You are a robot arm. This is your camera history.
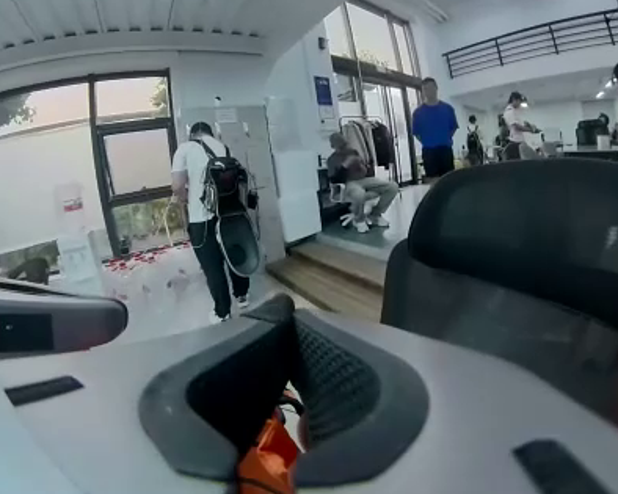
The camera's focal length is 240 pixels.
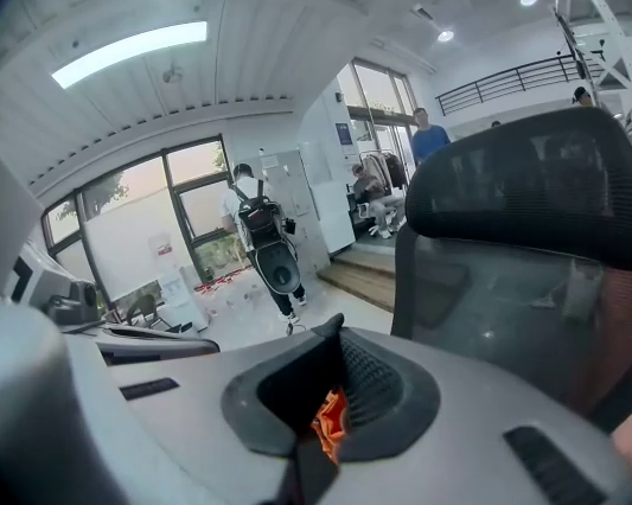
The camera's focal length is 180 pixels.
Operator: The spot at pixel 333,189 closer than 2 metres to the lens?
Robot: no
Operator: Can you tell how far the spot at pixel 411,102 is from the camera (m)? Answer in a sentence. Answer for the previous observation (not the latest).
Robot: The z-distance from the camera to the spot at pixel 411,102 is 4.53 metres.
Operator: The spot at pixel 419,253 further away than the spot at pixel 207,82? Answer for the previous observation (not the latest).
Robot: no
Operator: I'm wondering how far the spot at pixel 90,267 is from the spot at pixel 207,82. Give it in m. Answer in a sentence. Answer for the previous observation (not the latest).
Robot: The estimated distance from the spot at pixel 90,267 to the spot at pixel 207,82 is 2.41 metres.
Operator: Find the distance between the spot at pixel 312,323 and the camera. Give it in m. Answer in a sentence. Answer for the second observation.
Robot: From the lens, the spot at pixel 312,323 is about 1.74 metres away.
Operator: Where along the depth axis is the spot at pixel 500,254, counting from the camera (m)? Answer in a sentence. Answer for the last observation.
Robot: The camera sees the spot at pixel 500,254 at a depth of 0.19 metres.
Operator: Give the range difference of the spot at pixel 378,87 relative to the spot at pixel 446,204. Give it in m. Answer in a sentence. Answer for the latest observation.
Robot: Taking the spot at pixel 446,204 as the reference, the spot at pixel 378,87 is farther away by 3.33 metres.
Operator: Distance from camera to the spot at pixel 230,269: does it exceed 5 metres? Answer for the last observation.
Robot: no
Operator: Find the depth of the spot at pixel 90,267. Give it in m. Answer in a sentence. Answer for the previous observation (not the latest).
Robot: The distance between the lens and the spot at pixel 90,267 is 1.74 metres.
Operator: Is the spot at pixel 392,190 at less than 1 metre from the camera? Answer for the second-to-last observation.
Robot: no
